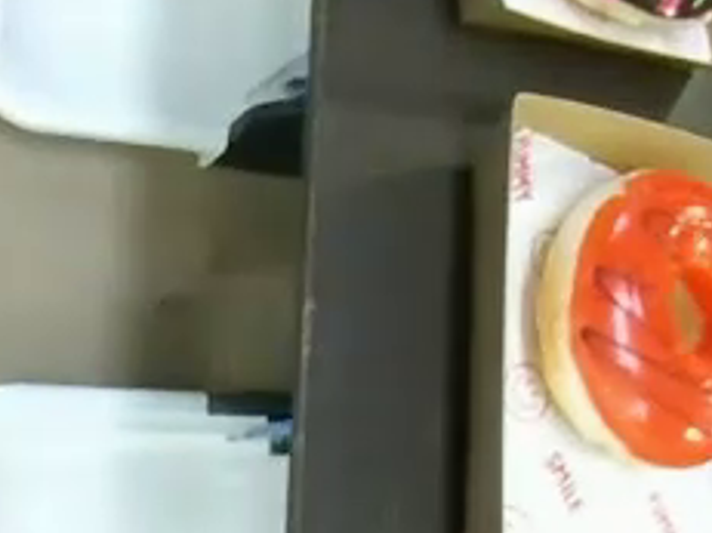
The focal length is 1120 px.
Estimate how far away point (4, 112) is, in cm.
47.0
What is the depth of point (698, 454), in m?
0.307
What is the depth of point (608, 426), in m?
0.301
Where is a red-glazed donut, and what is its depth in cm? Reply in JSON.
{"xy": [667, 395], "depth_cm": 30.1}
